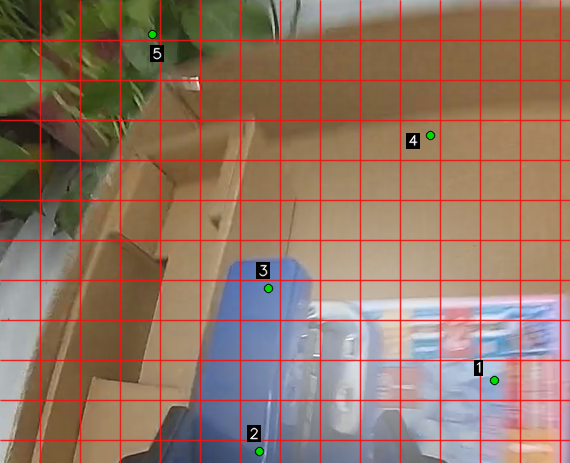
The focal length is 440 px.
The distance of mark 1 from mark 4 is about 16.0 centimetres.
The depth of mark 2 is 9.8 centimetres.
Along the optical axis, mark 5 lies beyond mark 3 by 15.2 centimetres.
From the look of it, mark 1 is 12.4 centimetres from the camera.
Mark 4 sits 24.4 centimetres from the camera.
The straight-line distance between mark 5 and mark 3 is 23.5 centimetres.
